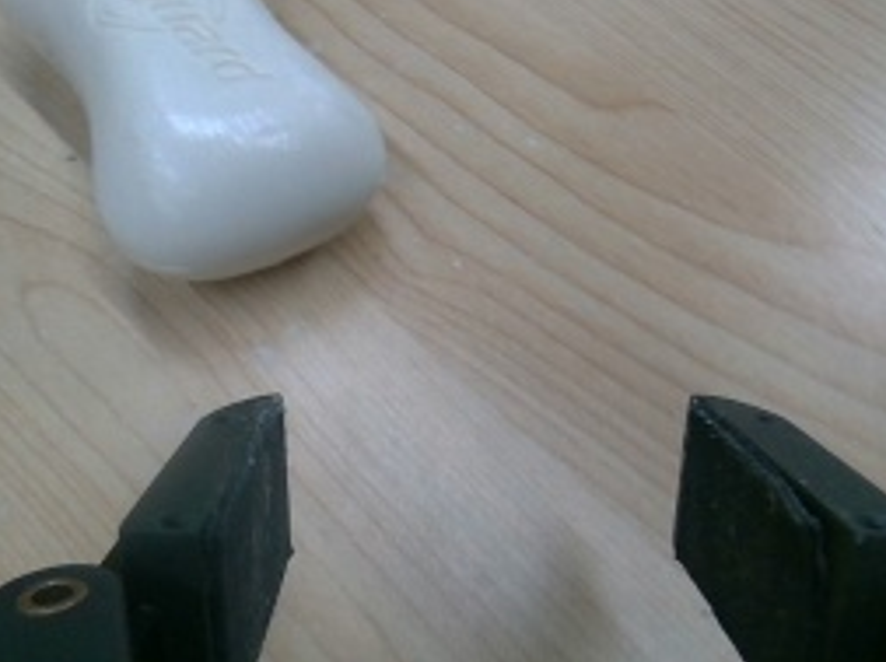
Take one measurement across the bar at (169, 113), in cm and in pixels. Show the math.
Real span ≈ 4.2 cm
Edge pixels: (89, 163), (292, 38)
Span in the image = √((292 - 89)² + (163 - 38)²) = 238 px
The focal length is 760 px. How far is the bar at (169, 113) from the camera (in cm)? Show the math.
Depth = focal length × real span / span in the image = 760 × 4.2 / 238 = 13.4 cm
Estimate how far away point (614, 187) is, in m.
0.163
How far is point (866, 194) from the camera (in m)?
0.167
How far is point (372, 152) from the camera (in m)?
0.137
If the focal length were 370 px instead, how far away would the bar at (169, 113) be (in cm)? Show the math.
Depth = focal length × real span / span in the image = 370 × 4.2 / 238 = 6.5 cm
